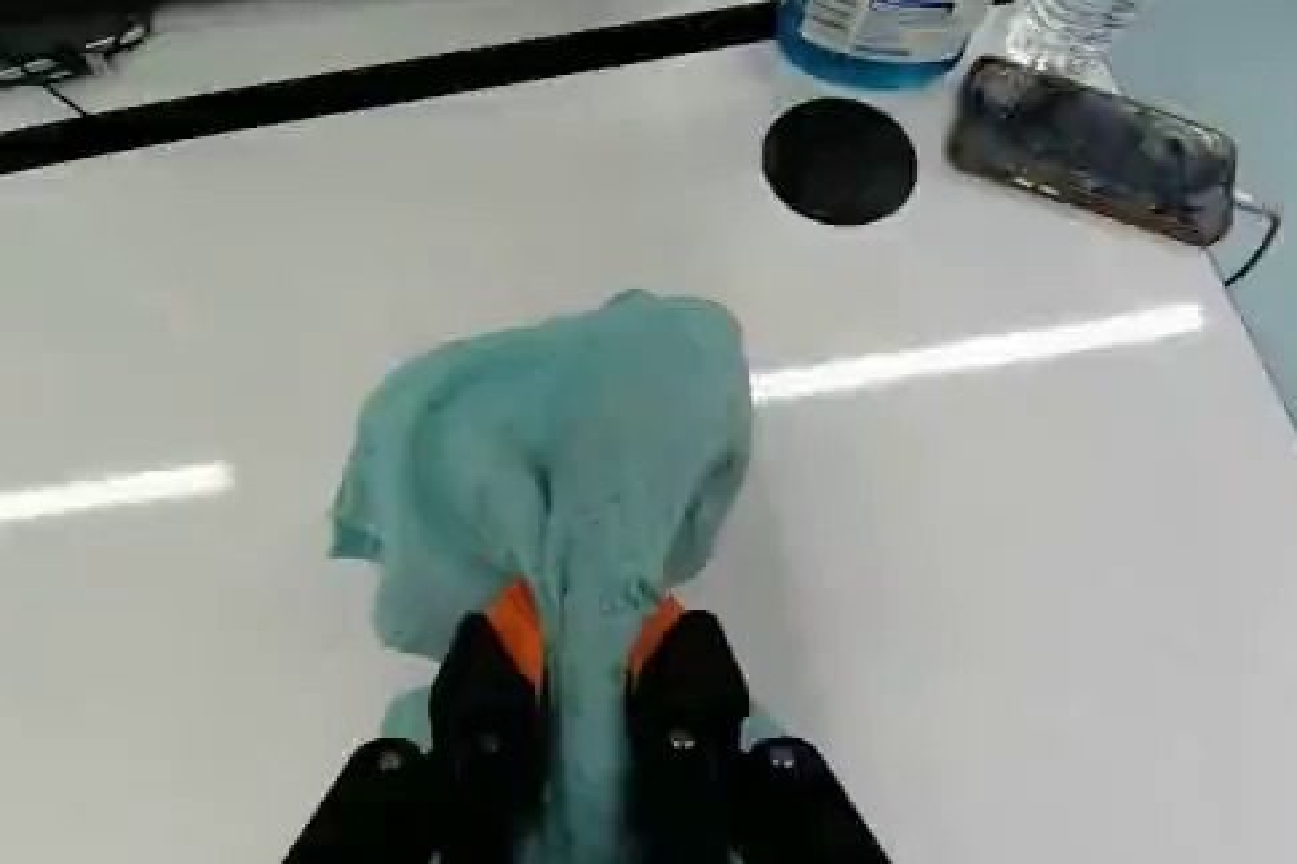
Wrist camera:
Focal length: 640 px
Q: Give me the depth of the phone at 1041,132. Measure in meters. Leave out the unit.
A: 0.365
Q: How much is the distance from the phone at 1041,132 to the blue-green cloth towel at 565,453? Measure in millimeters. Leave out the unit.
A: 405
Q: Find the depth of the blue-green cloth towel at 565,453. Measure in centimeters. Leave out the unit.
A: 13.7
